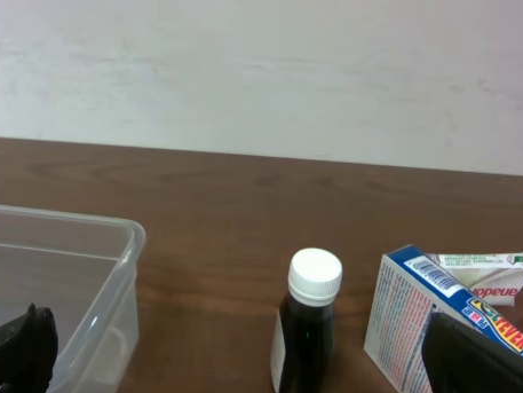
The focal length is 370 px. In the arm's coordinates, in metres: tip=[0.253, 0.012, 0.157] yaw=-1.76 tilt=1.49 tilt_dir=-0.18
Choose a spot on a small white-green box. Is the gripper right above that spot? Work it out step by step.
Small white-green box: at (482, 275)
Where the gripper would land: below the picture
Offset right in the picture ≈ 0.201 m
Offset up in the picture ≈ 0.177 m
Picture right, in the arm's axes = (cos(yaw), sin(yaw)) = (cos(-1.76), sin(-1.76)) = (-0.188, -0.982)
Picture up, in the arm's axes = (-sin(yaw), cos(yaw)) = (0.982, -0.188)
Move = offset right × picture right + offset up × picture up = 0.201 × (-0.188, -0.982) + 0.177 × (0.982, -0.188) = (0.136, -0.231) m
Target = tip + move = (0.253, 0.012) + (0.136, -0.231) = (0.389, -0.219) m
Length of the move = √(0.136² + (-0.231)²) = 0.268 m
Lined up (within 0.02 m)? 0.268 ≥ 0.02, so no
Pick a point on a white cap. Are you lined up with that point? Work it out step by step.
White cap: at (315, 275)
Where the gripper would land: below the picture
Offset right in the picture ≈ 0.040 m
Offset up in the picture ≈ 0.091 m
Picture right, in the arm's axes = (cos(yaw), sin(yaw)) = (cos(-1.76), sin(-1.76)) = (-0.188, -0.982)
Picture up, in the arm's axes = (-sin(yaw), cos(yaw)) = (0.982, -0.188)
Move = offset right × picture right + offset up × picture up = 0.040 × (-0.188, -0.982) + 0.091 × (0.982, -0.188) = (0.082, -0.056) m
Target = tip + move = (0.253, 0.012) + (0.082, -0.056) = (0.335, -0.044) m
Length of the move = √(0.082² + (-0.056)²) = 0.099 m
Lined up (within 0.02 m)? 0.099 ≥ 0.02, so no
